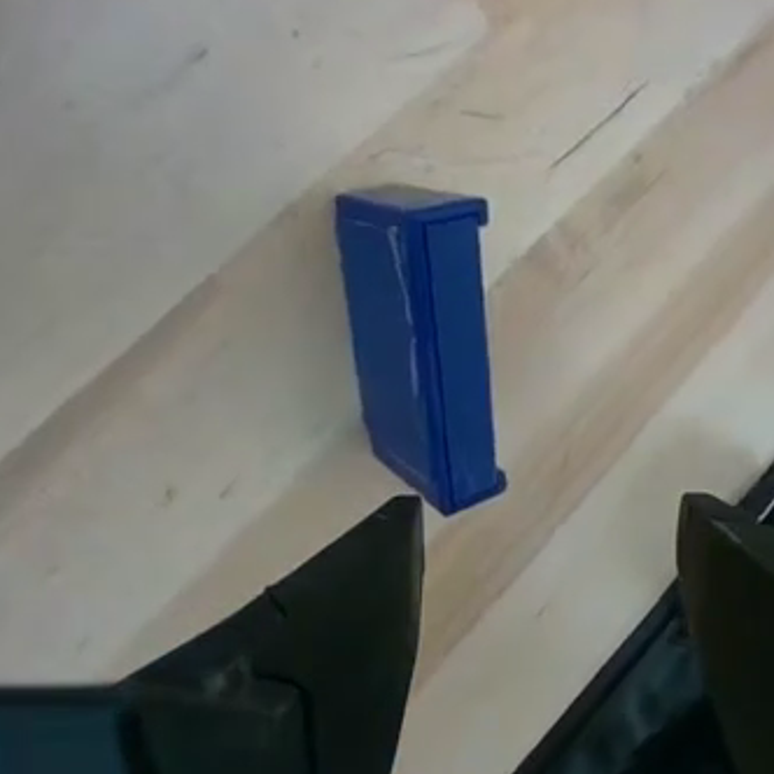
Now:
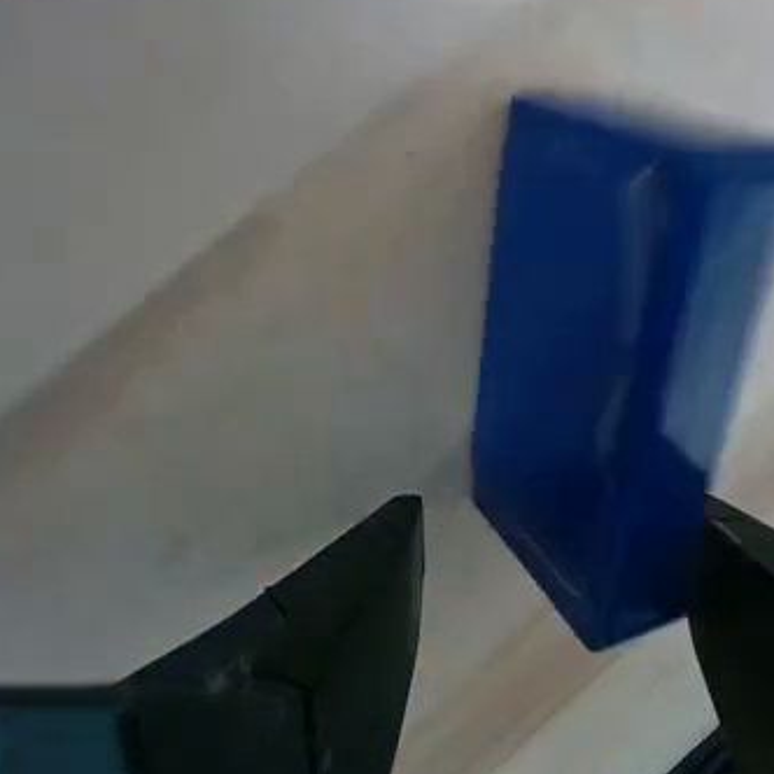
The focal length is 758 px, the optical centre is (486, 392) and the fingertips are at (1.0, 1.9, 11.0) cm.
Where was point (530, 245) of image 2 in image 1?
[365, 284]
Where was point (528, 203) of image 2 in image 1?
[359, 260]
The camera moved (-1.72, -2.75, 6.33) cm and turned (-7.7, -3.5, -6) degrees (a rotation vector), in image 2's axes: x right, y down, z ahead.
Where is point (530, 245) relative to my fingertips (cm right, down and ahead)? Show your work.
Match in image 1: (365, 284)
Lens distortion: small
With the camera's turn undone = (365, 284) rotated by (7.7, 3.5, 6) degrees = (427, 169)
Disparity in x = 427 - 530 = -103 px
Pixels from centre = 427 - 486 = -59 px
Depth = (focal length * move right - pixels from centre * move ahead) / disparity = (758 * (-1.72) - (-59) * 6.33) / (-103) = (-1303.76 - (-373.47)) / (-103) = -930.29 / (-103) = 9.0 cm
Right of the camera = (x - centre x) * depth / focal length = (530 - 486) * 9.0 / 758 = 0.5 cm
Down from the camera = (y - centre y) * depth / focal length = (245 - 392) * 9.0 / 758 = -1.7 cm
From the fingertips = (right, down, depth) - fingertips = (0.5, -1.7, 9.0) - (1.0, 1.9, 11.0) = (-0.5, -3.6, -2.0) cm
Would closing now pinch that exact spot? no
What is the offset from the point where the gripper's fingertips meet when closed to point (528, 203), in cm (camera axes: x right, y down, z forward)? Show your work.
Match in image 1: (359, 260)
Lens distortion: small
With the camera's turn undone = (359, 260) rotated by (7.7, 3.5, 6) degrees = (423, 143)
Disparity in x = 423 - 528 = -105 px
Pixels from centre = 423 - 486 = -63 px
Depth = (focal length * move right - pixels from centre * move ahead) / disparity = (758 * (-1.72) - (-63) * 6.33) / (-105) = (-1303.76 - (-398.79)) / (-105) = -904.97 / (-105) = 8.6 cm
Right of the camera = (x - centre x) * depth / focal length = (528 - 486) * 8.6 / 758 = 0.5 cm
Down from the camera = (y - centre y) * depth / focal length = (203 - 392) * 8.6 / 758 = -2.1 cm
From the fingertips = (right, down, depth) - fingertips = (0.5, -2.1, 8.6) - (1.0, 1.9, 11.0) = (-0.5, -4.0, -2.4) cm
Would closing now pinch that exact spot? no
